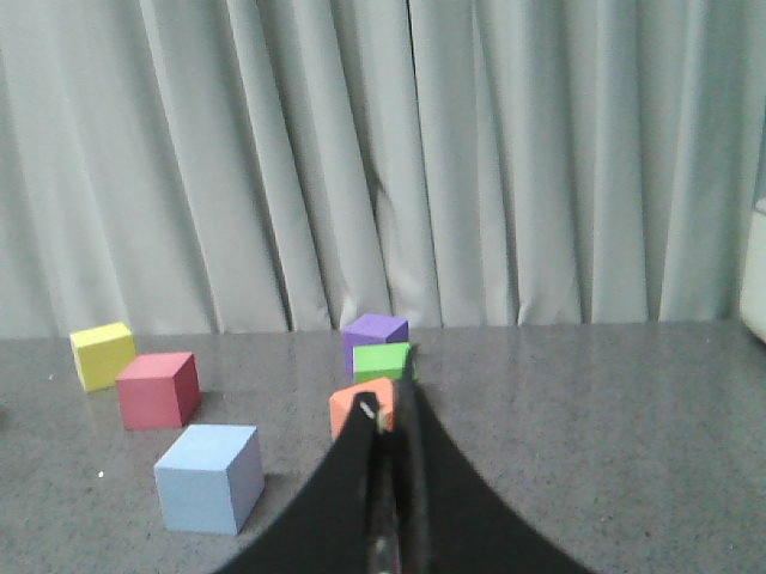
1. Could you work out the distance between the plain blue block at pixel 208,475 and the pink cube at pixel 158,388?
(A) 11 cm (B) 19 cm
B
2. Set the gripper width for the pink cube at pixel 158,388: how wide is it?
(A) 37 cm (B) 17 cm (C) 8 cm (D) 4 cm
C
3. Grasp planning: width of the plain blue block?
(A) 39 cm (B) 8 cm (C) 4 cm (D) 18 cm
B
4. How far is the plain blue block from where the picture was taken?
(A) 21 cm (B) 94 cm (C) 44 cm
C
